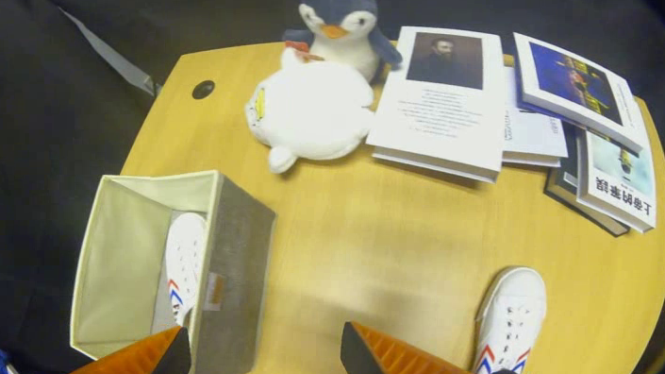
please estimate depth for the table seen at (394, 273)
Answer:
36.8 cm
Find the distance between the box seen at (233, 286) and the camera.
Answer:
29.5 cm
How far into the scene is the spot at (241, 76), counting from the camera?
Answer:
56.9 cm
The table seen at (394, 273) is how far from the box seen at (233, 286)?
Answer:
19.6 cm
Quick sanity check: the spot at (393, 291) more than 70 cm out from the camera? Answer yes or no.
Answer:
no
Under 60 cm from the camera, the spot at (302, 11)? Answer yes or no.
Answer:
yes
